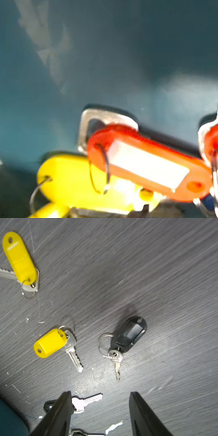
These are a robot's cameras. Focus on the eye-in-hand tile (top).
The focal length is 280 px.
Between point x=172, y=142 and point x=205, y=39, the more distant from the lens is point x=172, y=142.
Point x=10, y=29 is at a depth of 10 centimetres.
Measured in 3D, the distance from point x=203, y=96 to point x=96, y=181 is 6 centimetres.
